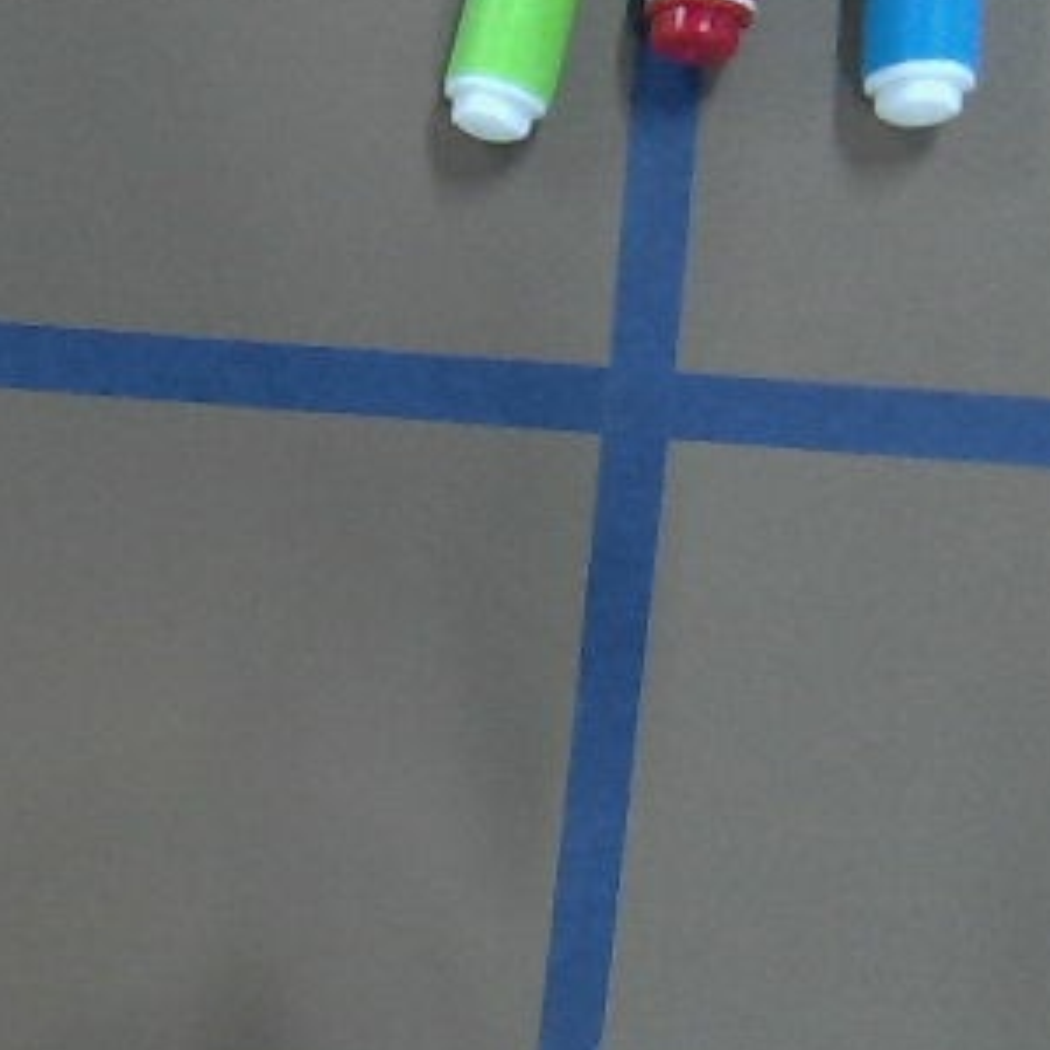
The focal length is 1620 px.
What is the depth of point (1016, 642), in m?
0.243
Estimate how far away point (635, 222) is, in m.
0.243
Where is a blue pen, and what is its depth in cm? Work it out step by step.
Position in the image: (915, 26)
Edges: (866, 24), (981, 24)
Apparent span = 981 - 866 = 115 px
Real span ≈ 1.6 cm
Distance = focal length · real span / apparent span = 1620 · 1.6 / 115 = 22.5 cm
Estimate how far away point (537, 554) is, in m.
0.250
